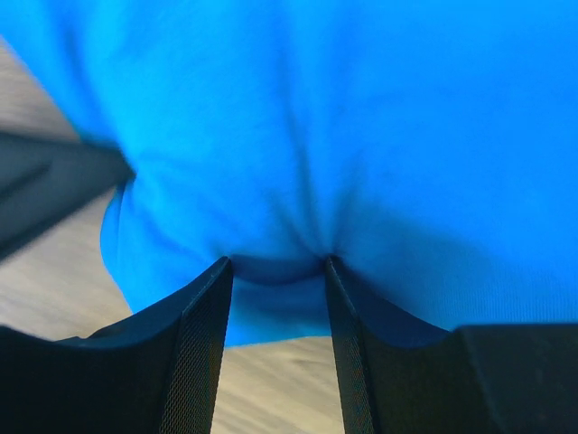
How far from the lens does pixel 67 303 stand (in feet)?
0.867

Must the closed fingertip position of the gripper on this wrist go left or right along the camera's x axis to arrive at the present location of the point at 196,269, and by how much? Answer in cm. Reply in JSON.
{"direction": "left", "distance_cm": 3.7}

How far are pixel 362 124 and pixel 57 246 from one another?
0.233 meters

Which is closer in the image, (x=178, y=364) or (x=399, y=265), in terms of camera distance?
(x=178, y=364)

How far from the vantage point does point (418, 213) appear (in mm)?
120

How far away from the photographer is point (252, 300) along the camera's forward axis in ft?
0.514

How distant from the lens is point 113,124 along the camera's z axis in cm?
16.3

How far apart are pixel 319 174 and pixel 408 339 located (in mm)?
75

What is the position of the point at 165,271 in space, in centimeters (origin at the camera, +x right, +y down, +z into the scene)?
(-6.0, 2.5, 16.9)

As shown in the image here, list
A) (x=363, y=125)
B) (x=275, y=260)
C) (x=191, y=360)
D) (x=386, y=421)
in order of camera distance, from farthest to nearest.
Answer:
(x=275, y=260)
(x=363, y=125)
(x=191, y=360)
(x=386, y=421)

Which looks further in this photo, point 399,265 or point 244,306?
point 244,306

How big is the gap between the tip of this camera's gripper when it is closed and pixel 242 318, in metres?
0.033

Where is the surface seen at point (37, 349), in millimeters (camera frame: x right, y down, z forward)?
(-30, 15, 41)

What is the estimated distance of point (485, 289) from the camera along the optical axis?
4.72 inches

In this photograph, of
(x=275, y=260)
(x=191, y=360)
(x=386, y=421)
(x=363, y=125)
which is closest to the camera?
(x=386, y=421)

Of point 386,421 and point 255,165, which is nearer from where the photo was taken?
point 386,421

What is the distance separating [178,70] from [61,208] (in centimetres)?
8.2

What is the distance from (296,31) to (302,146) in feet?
0.123

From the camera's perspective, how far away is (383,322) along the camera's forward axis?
0.081 metres

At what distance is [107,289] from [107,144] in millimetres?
112

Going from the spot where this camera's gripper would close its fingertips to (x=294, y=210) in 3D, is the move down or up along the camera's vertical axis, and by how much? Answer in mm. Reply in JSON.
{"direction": "up", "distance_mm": 23}

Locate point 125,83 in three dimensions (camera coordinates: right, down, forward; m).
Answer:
(-0.072, -0.059, 0.152)

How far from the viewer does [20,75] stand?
0.207 m

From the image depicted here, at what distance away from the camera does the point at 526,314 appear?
0.118 meters

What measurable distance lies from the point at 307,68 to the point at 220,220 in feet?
0.225

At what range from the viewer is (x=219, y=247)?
0.499 ft

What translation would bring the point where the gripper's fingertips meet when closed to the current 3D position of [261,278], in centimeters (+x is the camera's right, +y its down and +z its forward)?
(-0.7, 0.6, 0.3)
